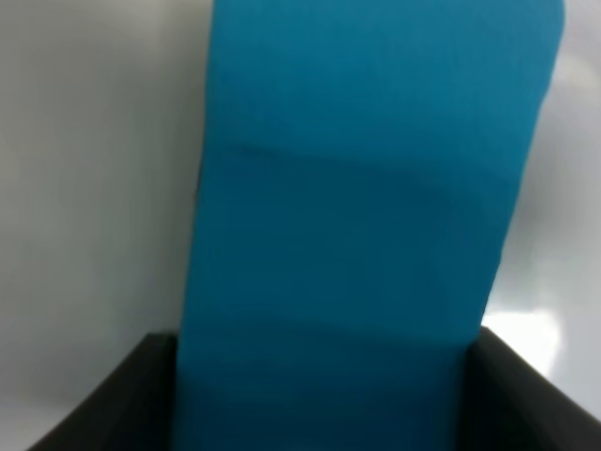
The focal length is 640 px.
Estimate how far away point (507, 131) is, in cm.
10.1
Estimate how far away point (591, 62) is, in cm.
11.2
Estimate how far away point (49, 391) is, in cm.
9.9
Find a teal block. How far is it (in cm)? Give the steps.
Location: (369, 219)
Edges: (195, 212), (503, 243)
Size in the image = sqrt((503 - 195)^2 + (243 - 212)^2) = 310 px
True size: about 5.0 cm
Distance from the camera = focal length * true size / size in the image = 640 * 5.0 / 310 = 10.3 cm
